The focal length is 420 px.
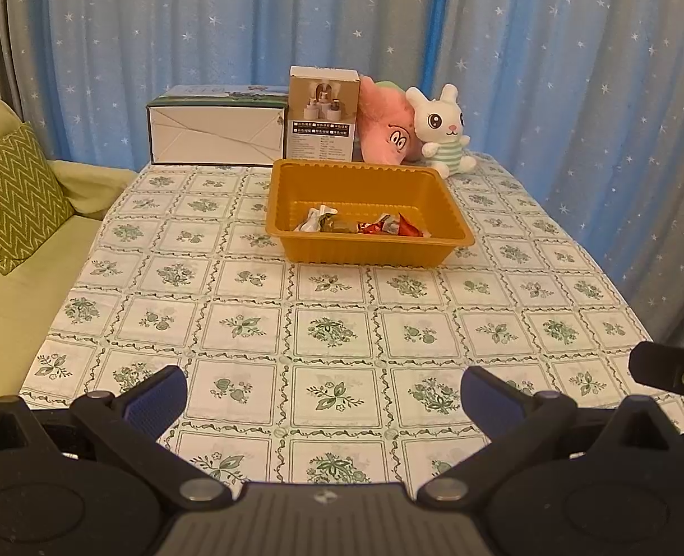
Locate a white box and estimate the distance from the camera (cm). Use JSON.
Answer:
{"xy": [215, 129], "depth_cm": 74.2}

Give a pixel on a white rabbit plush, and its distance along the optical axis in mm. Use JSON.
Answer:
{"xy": [441, 129], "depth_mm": 769}

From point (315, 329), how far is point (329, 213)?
220 millimetres

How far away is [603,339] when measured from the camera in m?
0.492

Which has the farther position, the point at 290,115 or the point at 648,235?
the point at 648,235

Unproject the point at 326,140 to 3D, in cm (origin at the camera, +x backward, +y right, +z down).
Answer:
(-79.5, -3.0, -27.1)

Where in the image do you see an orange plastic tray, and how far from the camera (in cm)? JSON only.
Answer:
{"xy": [453, 205], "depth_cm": 60.2}

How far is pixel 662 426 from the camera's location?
0.066 meters

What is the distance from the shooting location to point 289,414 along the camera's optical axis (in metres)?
0.379

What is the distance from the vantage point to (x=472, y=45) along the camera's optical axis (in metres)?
0.845

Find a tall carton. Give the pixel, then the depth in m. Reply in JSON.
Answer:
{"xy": [323, 116], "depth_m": 0.765}

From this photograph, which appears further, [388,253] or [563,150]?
[563,150]

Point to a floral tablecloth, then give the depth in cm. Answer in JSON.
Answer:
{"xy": [329, 328], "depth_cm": 47.6}

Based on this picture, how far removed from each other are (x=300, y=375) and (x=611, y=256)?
1.230 m

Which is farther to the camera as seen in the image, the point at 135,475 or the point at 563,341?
the point at 563,341

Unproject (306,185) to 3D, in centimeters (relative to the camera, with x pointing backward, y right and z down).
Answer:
(-67.3, -5.7, -15.2)

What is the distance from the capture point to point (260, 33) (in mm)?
979

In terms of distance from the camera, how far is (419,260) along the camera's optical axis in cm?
57.0

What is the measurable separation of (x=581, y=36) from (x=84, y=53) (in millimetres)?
1476

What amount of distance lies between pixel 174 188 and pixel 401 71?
59.0cm

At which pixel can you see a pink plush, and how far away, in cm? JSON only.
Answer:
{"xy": [385, 124], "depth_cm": 79.9}

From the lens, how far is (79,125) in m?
1.179

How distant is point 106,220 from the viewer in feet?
1.948
